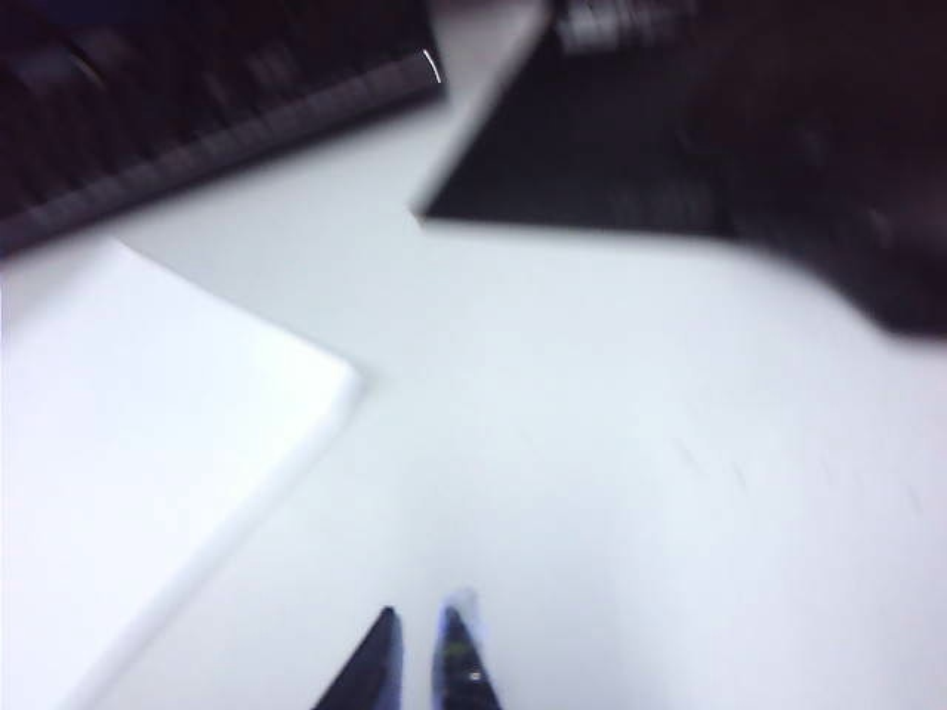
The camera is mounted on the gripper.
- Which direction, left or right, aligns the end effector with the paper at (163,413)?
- Left.
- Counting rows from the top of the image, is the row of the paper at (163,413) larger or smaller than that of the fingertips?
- Smaller.
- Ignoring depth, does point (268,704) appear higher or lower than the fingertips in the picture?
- Lower.
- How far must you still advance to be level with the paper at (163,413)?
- Approximately 16.2cm.
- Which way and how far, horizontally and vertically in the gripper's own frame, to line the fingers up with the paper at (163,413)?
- Left 12.7cm, down 8.7cm.
